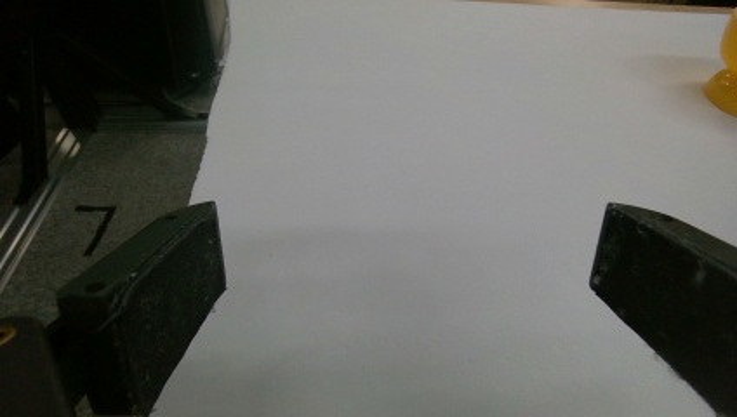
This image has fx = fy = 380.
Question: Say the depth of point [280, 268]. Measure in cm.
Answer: 16.5 cm

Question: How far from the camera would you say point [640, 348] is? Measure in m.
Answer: 0.151 m

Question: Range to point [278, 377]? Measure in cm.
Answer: 13.4 cm

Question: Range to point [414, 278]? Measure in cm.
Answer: 16.6 cm

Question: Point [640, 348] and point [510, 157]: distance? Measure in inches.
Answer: 4.8 in

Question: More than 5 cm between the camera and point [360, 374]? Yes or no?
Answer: Yes

